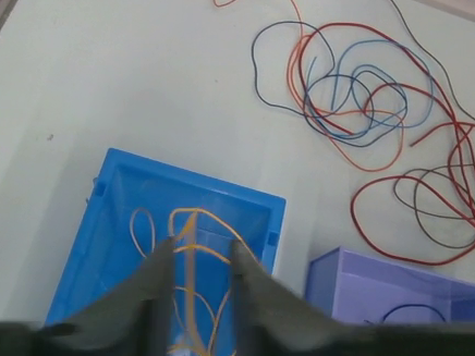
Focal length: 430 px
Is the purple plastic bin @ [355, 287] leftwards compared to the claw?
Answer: no
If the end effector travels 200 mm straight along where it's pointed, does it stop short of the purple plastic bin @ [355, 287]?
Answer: no
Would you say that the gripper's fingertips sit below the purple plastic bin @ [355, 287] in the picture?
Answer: no
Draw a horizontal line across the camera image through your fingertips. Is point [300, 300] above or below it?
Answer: below
